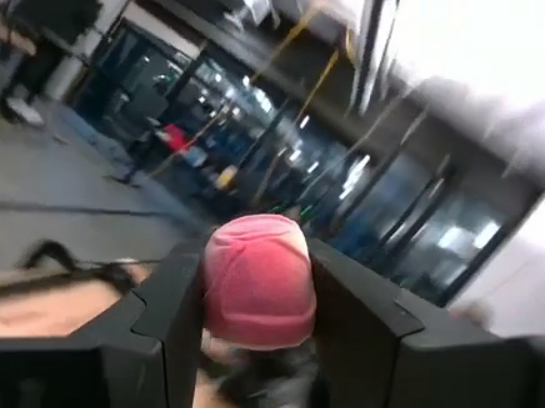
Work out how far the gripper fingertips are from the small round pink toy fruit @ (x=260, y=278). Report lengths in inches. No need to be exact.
1 in
